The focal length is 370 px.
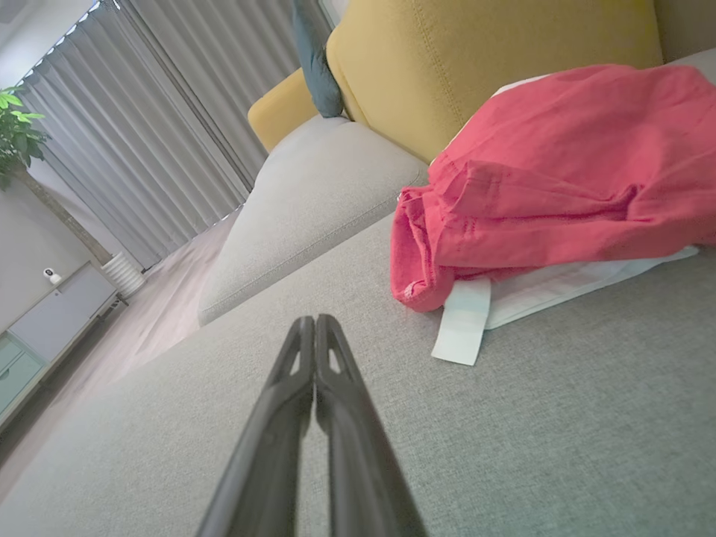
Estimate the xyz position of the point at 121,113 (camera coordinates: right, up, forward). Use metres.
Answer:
(-2.255, 1.490, 3.349)

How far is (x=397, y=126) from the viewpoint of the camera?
2.976 ft

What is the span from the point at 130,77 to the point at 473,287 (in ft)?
13.50

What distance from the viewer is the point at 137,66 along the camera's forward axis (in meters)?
3.23

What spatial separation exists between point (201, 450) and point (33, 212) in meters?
3.88

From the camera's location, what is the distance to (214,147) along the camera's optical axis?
355.4cm

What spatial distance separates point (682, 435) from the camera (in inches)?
5.79

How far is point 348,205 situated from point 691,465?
594 millimetres

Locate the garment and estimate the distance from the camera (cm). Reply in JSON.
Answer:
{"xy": [579, 178], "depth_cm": 21.0}

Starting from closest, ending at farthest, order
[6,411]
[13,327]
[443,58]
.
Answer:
[443,58]
[6,411]
[13,327]

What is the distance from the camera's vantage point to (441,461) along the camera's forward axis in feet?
0.59

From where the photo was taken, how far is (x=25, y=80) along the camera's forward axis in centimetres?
312.4

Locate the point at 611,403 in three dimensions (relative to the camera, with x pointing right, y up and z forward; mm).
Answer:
(110, -59, 168)

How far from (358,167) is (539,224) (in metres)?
0.66

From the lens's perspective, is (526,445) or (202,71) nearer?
(526,445)

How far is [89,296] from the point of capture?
2.63 m

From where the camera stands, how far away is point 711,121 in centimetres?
20.7

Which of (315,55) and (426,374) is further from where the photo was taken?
(315,55)
